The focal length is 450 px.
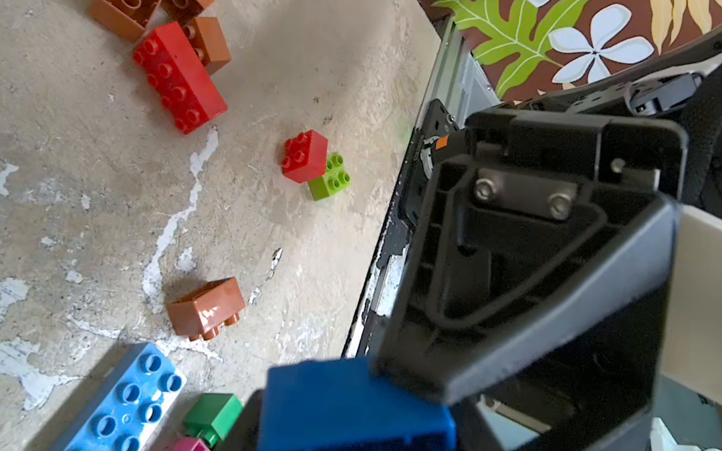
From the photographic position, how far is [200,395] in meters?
0.294

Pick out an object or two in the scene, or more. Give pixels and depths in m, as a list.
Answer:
- long light-blue brick (115, 425): 0.234 m
- single orange-brown brick (208, 310): 0.271 m
- long red brick (180, 88): 0.284 m

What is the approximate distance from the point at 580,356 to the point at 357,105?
0.376 m

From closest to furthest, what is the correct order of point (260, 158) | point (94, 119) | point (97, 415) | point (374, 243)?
point (97, 415) → point (94, 119) → point (260, 158) → point (374, 243)

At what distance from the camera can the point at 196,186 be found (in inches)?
12.33

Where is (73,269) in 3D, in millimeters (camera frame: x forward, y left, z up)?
(249, 156, -20)

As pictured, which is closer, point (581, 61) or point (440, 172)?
point (440, 172)

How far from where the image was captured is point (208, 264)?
311mm

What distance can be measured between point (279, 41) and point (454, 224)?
0.332 meters

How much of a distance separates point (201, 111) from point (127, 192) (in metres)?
0.066

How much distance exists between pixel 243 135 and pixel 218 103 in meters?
0.053

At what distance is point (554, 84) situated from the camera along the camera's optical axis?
749 mm

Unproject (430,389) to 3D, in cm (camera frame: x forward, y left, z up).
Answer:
(8.2, -1.2, -2.6)

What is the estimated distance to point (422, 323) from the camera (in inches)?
3.78

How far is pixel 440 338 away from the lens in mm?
91

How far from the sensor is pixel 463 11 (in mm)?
706

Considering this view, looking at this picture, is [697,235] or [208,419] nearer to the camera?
[697,235]

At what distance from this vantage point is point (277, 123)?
381mm
